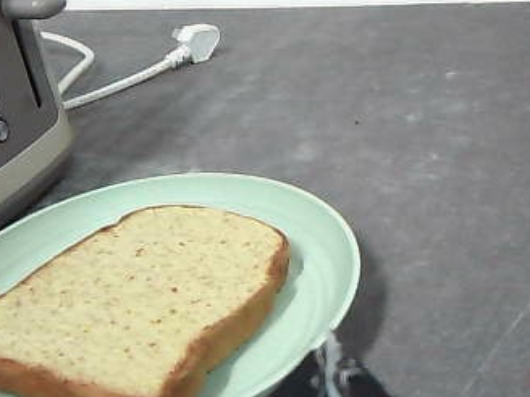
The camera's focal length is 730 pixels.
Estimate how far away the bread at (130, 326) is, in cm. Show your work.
Actual size: about 13.4 cm
Endpoints: (23, 396), (278, 231)
Size in pixels = sqrt((278 - 23)^2 + (396 - 231)^2) = 304 px
Distance = focal length * actual size / size in pixels = 730 * 13.4 / 304 = 32.2 cm
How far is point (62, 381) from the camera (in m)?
0.28
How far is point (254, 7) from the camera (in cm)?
77.8
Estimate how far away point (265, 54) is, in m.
0.65
